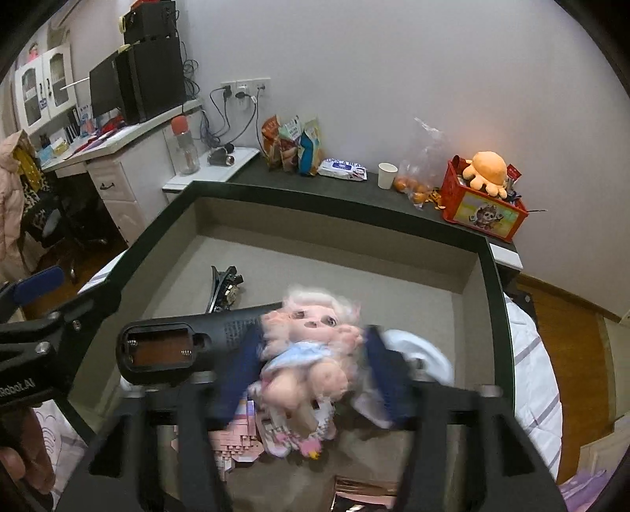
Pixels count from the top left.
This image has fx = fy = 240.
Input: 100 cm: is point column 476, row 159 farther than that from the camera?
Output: no
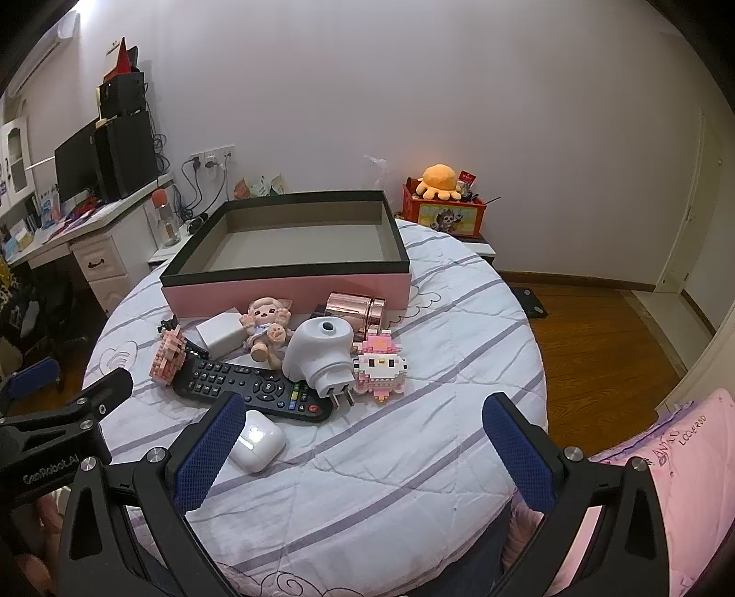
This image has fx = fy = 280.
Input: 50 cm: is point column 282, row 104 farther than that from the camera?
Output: yes
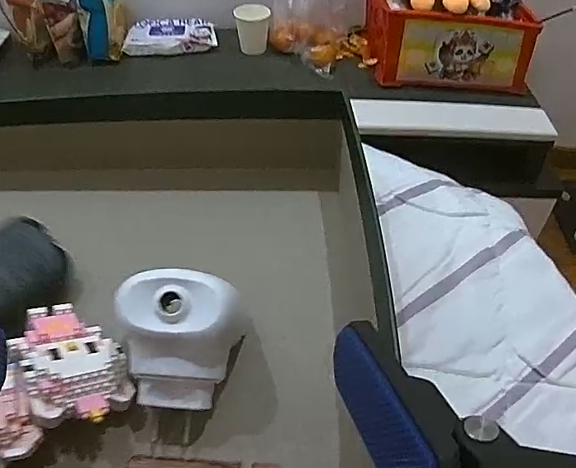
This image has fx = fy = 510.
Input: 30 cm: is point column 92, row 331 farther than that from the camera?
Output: no
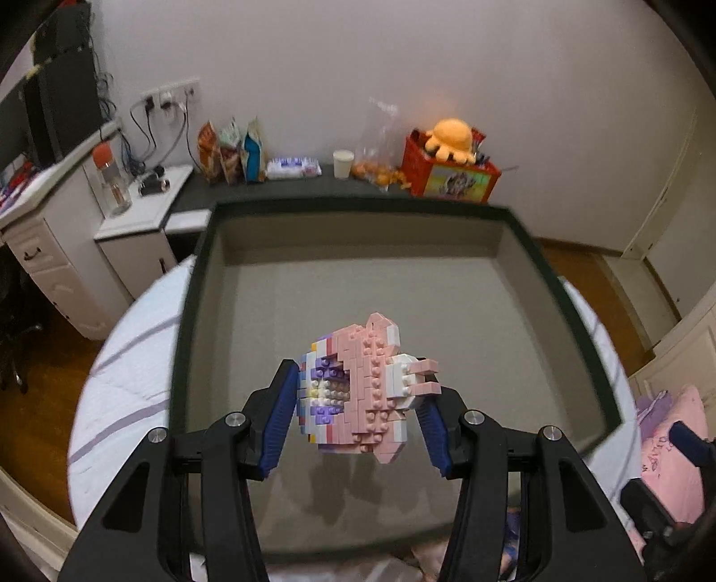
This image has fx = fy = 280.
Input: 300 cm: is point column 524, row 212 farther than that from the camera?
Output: no
